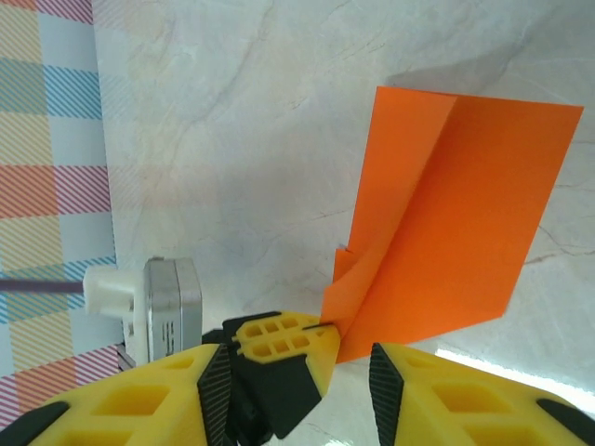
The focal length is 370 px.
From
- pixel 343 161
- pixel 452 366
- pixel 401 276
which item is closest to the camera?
pixel 452 366

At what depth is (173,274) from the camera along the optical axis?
6.72 inches

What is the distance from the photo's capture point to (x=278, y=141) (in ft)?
0.91

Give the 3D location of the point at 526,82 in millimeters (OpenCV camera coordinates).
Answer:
(97, -59, 150)

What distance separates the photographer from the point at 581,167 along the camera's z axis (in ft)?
0.46

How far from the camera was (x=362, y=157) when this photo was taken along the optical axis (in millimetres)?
218

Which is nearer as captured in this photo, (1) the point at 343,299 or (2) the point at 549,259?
(2) the point at 549,259

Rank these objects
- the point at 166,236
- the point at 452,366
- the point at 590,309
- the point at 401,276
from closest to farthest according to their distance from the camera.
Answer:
the point at 452,366, the point at 590,309, the point at 401,276, the point at 166,236

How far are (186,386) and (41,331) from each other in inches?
28.15

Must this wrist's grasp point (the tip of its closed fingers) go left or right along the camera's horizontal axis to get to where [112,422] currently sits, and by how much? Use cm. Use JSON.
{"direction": "left", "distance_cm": 3.0}

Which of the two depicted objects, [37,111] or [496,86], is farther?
[37,111]

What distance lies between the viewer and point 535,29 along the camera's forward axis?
0.15 meters

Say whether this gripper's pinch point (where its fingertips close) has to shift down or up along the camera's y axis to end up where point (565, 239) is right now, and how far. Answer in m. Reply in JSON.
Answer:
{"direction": "up", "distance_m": 0.029}

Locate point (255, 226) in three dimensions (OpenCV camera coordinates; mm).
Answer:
(-32, 2, 311)

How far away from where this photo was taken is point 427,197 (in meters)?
0.19

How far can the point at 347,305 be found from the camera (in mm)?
226

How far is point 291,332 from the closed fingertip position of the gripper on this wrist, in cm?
13.3

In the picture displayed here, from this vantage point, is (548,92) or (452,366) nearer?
(452,366)

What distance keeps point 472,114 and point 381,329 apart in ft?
0.42

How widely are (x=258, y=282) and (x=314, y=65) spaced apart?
17.8cm

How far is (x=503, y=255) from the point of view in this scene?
0.16m

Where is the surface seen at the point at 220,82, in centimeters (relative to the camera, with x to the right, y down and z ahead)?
(-6.5, -12.9, 33.0)

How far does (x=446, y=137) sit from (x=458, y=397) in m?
0.14

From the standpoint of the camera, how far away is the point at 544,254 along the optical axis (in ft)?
0.50

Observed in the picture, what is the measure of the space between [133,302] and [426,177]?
6.20 inches

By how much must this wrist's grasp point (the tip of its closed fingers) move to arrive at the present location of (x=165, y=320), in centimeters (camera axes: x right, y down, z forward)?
(-5.5, 0.6, 6.2)

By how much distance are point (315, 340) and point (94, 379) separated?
64.7cm
